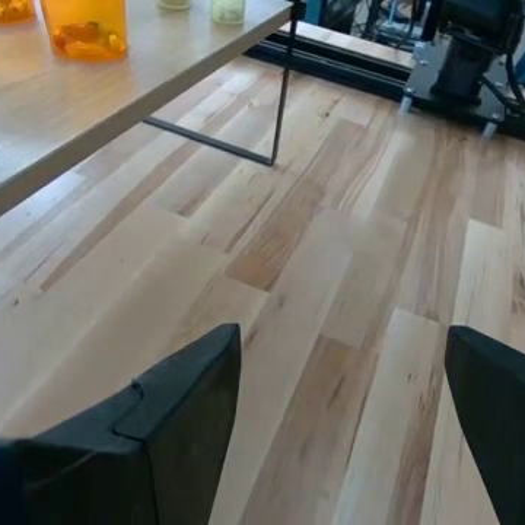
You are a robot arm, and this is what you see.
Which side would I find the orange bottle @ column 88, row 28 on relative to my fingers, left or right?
Left.
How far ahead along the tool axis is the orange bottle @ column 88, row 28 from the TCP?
6.6 in.
